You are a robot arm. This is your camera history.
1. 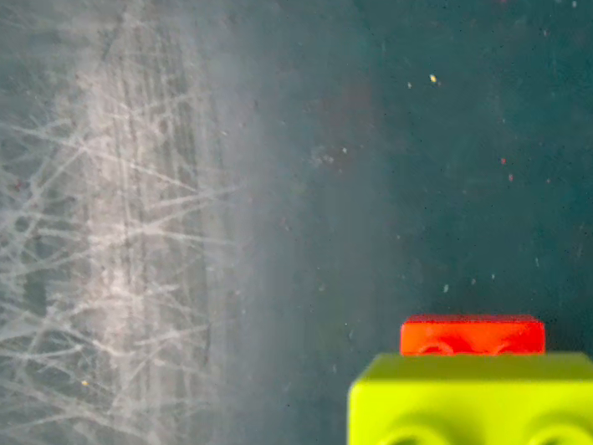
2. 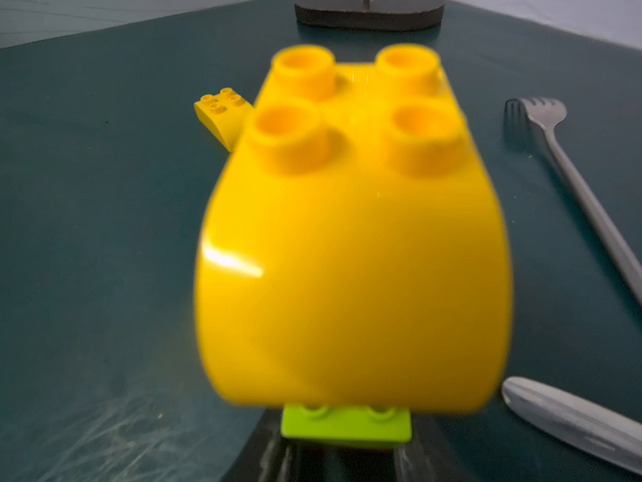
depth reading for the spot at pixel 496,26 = 13.6 inches
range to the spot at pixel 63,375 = 4.6 inches
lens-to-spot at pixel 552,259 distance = 5.2 inches
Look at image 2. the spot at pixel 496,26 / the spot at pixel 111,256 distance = 19.2 inches
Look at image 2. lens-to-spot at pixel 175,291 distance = 5.4 inches
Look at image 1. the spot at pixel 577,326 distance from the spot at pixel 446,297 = 1.4 inches
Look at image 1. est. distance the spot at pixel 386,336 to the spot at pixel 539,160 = 2.3 inches
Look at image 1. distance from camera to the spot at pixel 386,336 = 5.6 inches
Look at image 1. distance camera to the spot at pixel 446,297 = 5.5 inches
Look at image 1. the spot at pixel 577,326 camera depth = 5.1 inches
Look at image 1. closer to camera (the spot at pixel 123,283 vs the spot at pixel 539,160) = The spot at pixel 539,160
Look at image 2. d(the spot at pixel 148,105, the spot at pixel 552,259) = 13.2 inches
